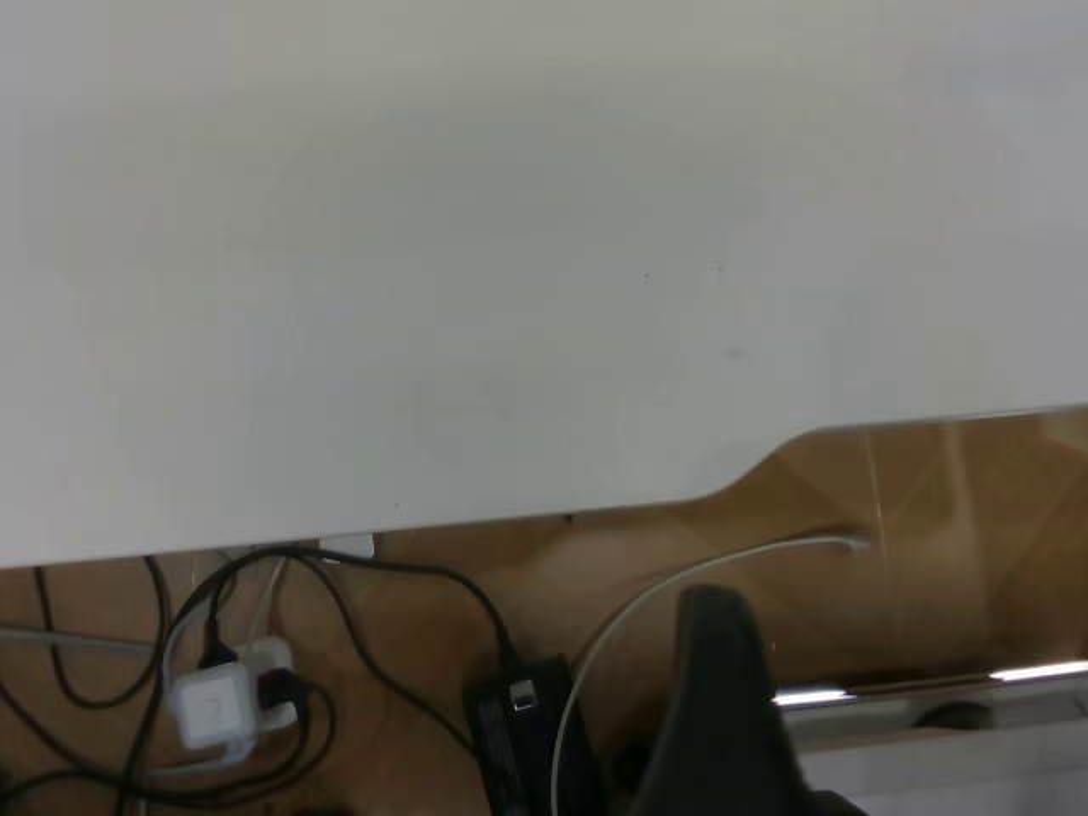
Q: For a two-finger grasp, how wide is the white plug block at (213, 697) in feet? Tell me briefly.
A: 0.3 feet, roughly.
